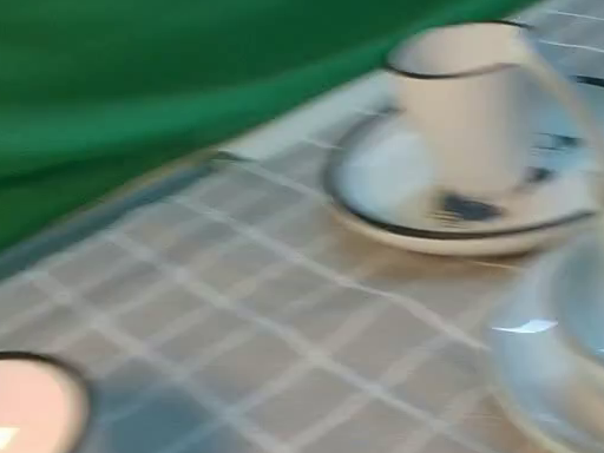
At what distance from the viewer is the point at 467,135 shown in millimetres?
507

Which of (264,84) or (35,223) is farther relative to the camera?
(264,84)

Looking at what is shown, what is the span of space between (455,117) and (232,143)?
0.227m

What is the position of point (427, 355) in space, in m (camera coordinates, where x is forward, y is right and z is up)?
(0.447, 0.053, -0.055)

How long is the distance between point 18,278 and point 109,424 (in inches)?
6.33

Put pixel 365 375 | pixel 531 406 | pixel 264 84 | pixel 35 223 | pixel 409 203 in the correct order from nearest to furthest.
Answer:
pixel 531 406
pixel 365 375
pixel 409 203
pixel 35 223
pixel 264 84

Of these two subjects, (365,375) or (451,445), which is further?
(365,375)

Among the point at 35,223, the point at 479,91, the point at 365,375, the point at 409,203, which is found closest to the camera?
the point at 365,375

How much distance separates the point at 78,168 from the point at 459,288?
0.271 meters

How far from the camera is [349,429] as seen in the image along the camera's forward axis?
416mm

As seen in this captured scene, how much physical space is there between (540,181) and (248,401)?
20.1cm

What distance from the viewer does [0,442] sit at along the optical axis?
41.4cm

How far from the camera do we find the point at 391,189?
1.864 ft

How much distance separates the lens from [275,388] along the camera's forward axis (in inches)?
17.82

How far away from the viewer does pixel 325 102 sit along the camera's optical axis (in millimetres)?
728

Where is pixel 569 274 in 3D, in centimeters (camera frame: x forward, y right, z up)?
(39.0, 9.9, -1.8)

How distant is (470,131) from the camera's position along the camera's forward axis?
50.5 cm

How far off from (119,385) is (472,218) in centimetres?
18.7

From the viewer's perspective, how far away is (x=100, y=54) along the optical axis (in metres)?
0.651

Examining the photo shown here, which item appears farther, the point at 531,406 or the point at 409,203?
the point at 409,203

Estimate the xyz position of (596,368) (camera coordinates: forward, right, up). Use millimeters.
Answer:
(335, 94, -46)

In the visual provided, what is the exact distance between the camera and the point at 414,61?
1.747 feet

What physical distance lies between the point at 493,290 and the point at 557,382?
0.099 m
